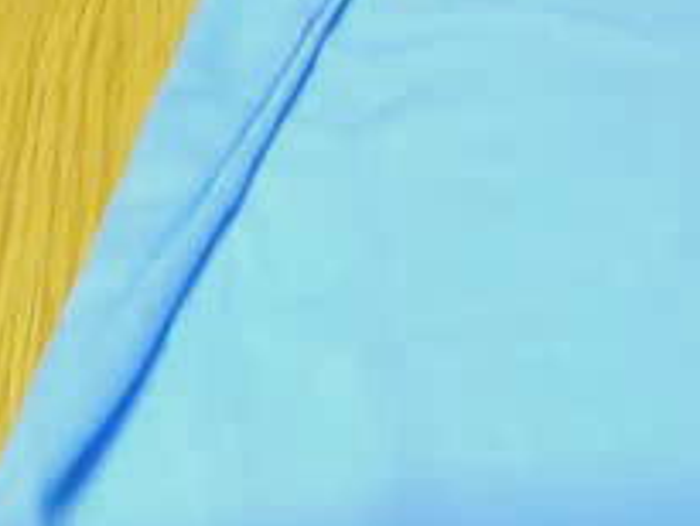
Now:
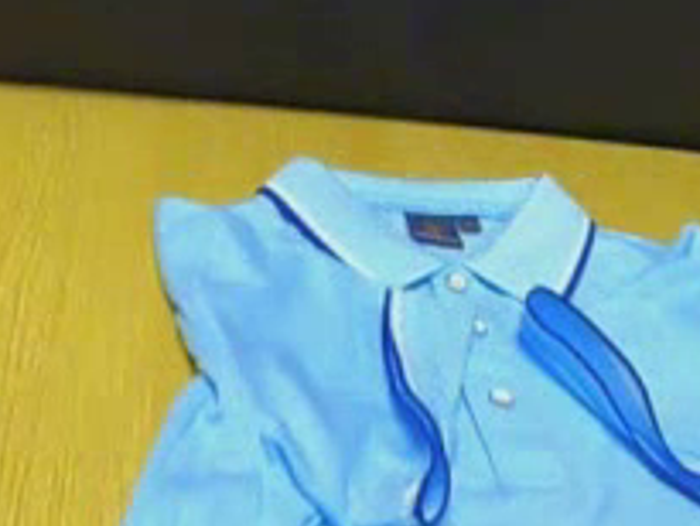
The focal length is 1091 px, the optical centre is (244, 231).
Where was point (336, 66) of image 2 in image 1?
out of view
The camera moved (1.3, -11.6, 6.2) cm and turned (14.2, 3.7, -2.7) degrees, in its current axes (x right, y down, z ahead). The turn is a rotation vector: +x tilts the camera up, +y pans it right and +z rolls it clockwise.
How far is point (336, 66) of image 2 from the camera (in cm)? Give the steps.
Same point in image 1: out of view, so can't triangulate
Depth by eye ≈ 61.4 cm
